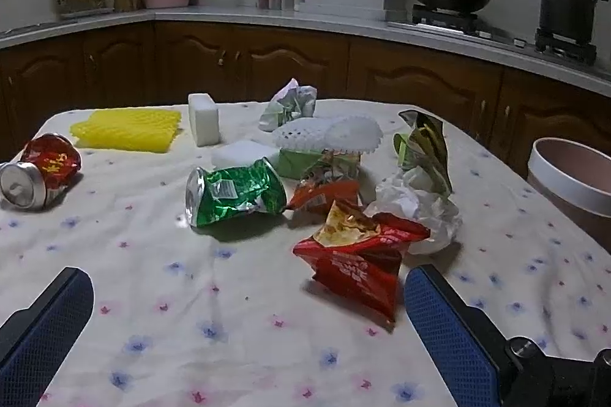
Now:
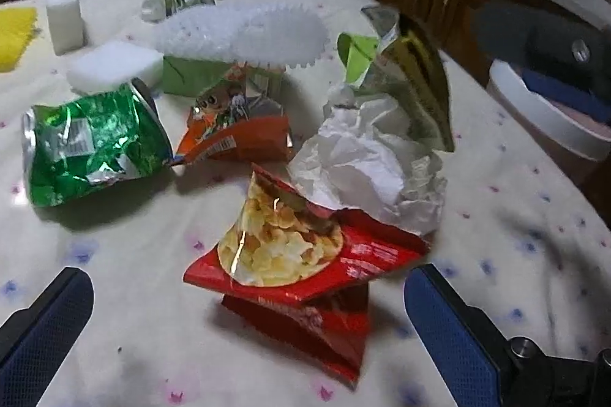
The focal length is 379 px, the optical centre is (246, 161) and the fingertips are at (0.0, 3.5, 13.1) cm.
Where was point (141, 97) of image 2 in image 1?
[270, 166]
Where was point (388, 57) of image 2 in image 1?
[412, 140]
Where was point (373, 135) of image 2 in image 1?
[406, 187]
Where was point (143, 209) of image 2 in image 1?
[266, 234]
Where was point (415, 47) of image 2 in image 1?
[428, 132]
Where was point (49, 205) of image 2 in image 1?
[208, 222]
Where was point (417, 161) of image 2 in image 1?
[434, 202]
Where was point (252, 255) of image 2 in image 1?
[332, 235]
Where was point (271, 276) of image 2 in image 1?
[341, 243]
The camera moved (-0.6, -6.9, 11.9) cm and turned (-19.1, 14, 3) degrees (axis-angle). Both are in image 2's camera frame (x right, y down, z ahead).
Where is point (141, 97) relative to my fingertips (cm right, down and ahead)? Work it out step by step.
Match in image 1: (270, 166)
Lens distortion: small
With the camera's turn undone = (270, 166) rotated by (19.1, -14, -3) degrees = (171, 35)
Disparity in y = 35 − 97 = -62 px
Pixels from centre = 35 − 161 = -126 px
Depth = (focal length × move down − pixels from centre × move ahead) ÷ disparity = (379 × (-6.9) − (-126) × 11.9) ÷ (-62) = (-2615.1 − (-1499.4)) ÷ (-62) = -1115.7 ÷ (-62) = 18.0 cm
Right of the camera ≈ -5.2 cm
Down from the camera ≈ -3.2 cm
From the fingertips = (right, down, depth) − fingertips = (-5.2, -3.2, 18.0) − (0.0, 3.5, 13.1) = (-5.2, -6.7, 4.9) cm
Between the fingers? no
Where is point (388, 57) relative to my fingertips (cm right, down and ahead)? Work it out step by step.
Match in image 1: (412, 140)
Lens distortion: too large to triangulate
Depth ≈ 16.2 cm
Right of the camera ≈ 6.6 cm
Down from the camera ≈ -4.8 cm
From the fingertips = (right, down, depth) − fingertips = (6.6, -4.8, 16.2) − (0.0, 3.5, 13.1) = (6.6, -8.3, 3.1) cm
Between the fingers? no
